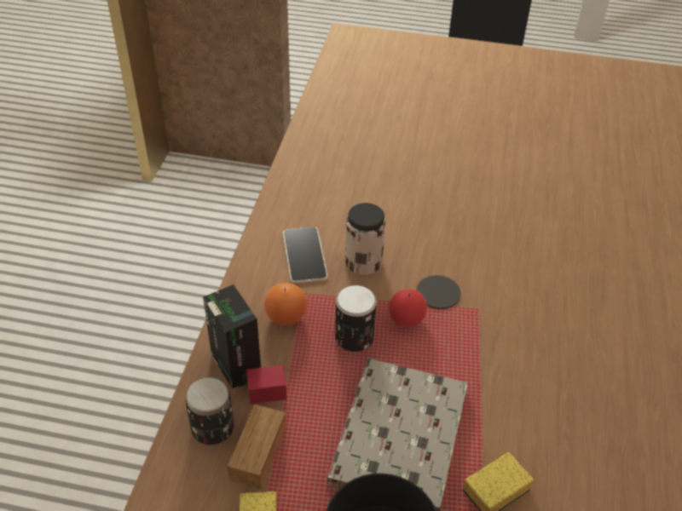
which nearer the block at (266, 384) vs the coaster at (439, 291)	The block.
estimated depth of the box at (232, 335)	1.3 m.
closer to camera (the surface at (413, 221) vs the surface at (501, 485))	The surface at (501, 485).
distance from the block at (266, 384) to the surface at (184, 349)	1.3 m.
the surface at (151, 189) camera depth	3.2 m.
